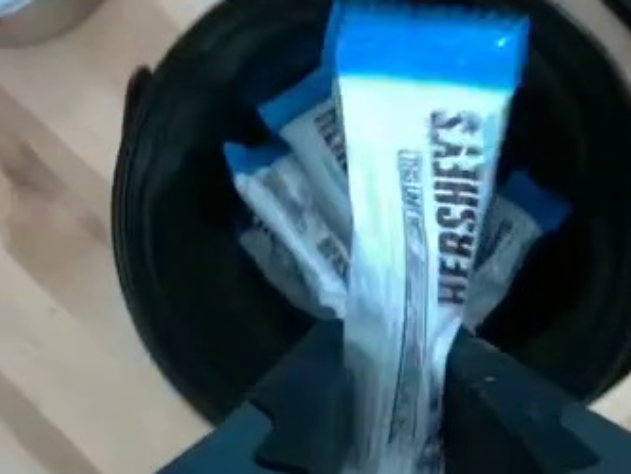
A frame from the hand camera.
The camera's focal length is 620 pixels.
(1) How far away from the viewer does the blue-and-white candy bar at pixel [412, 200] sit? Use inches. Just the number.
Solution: 3.7
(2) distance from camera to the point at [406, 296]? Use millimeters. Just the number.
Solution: 94
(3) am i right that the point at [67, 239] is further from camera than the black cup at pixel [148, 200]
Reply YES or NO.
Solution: YES
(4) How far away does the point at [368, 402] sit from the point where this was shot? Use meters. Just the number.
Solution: 0.094
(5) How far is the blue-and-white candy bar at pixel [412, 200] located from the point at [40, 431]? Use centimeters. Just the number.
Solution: 27.3
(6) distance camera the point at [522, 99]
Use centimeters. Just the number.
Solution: 21.3
